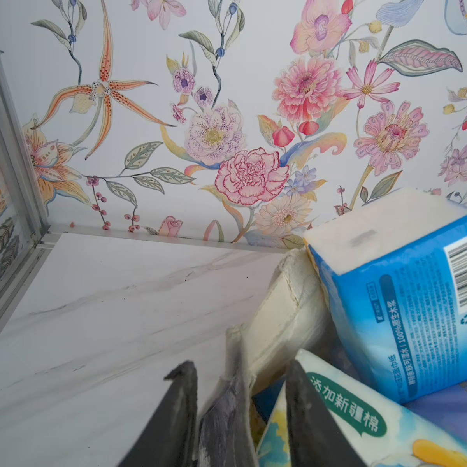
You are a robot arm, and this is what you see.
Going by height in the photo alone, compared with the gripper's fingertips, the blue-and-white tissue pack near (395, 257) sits higher.
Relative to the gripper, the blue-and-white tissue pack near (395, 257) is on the right.
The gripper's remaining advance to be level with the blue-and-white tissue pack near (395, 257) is 62 mm.
